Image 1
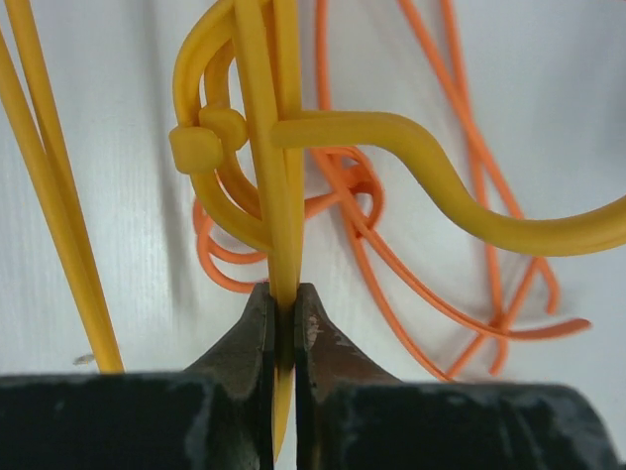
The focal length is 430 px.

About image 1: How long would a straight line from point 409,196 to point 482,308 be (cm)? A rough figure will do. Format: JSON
{"estimate_cm": 10}
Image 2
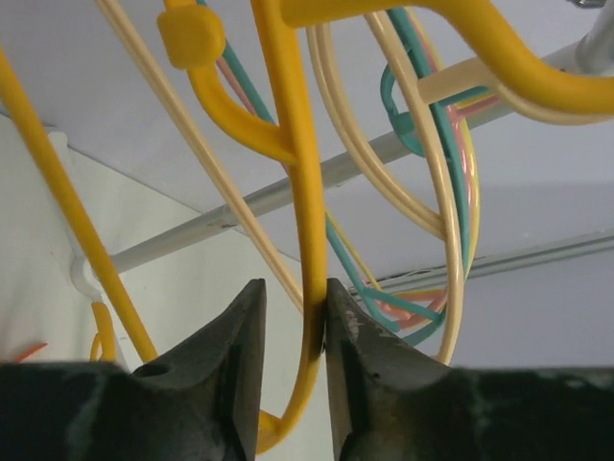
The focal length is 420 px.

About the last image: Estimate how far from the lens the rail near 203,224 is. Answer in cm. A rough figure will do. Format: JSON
{"estimate_cm": 39}
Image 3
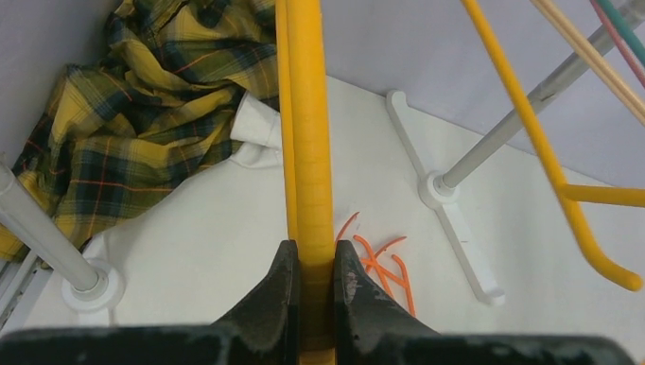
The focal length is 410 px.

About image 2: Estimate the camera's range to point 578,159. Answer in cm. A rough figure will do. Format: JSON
{"estimate_cm": 62}
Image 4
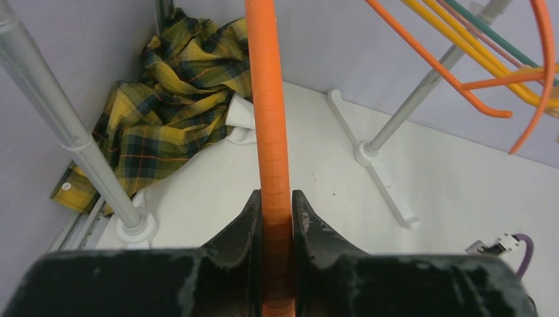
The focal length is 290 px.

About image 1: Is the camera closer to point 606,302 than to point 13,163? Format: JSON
{"estimate": false}
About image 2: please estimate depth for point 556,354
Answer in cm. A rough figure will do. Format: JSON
{"estimate_cm": 81}
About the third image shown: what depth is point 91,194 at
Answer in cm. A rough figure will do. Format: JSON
{"estimate_cm": 46}
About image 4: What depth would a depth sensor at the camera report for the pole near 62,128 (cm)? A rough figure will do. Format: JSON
{"estimate_cm": 22}
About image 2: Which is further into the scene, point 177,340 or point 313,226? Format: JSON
{"estimate": "point 177,340"}
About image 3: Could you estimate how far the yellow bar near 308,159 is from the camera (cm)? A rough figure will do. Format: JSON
{"estimate_cm": 12}
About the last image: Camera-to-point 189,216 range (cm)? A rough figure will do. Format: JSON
{"estimate_cm": 50}
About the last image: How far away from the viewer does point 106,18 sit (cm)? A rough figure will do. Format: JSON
{"estimate_cm": 44}
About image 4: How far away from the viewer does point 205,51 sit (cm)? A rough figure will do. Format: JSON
{"estimate_cm": 55}
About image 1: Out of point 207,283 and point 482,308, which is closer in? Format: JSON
{"estimate": "point 207,283"}
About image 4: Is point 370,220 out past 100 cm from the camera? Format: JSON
{"estimate": false}
